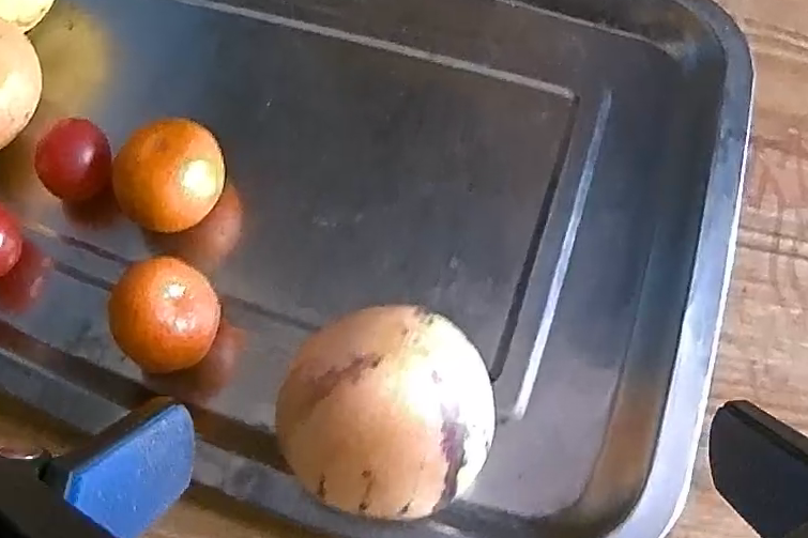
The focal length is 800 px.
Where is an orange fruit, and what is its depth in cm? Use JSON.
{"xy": [171, 177], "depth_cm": 21.4}
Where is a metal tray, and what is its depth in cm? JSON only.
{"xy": [498, 133], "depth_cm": 25.0}
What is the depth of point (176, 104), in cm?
25.3
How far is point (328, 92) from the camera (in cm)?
25.6
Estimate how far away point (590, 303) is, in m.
0.223
